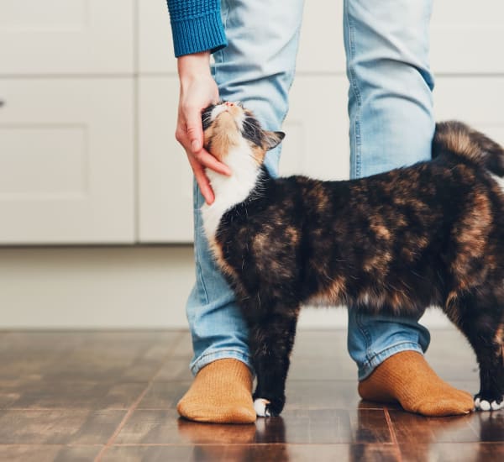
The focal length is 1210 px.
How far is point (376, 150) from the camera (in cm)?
216.5
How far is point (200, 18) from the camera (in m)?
2.035
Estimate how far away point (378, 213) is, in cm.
201.8
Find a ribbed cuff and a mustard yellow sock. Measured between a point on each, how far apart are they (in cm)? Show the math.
Ribbed cuff: at (198, 34), depth ≈ 203.1 cm
Mustard yellow sock: at (414, 387), depth ≈ 204.0 cm
Offset in the image plane ≈ 69.8 cm
Depth offset = 204.0 − 203.1 = 0.9 cm
Distance = √(offset in the image plane² + depth offset²) = √(69.8² + 0.9²) = 69.8 cm
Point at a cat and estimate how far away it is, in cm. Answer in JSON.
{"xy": [359, 243], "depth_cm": 201.4}
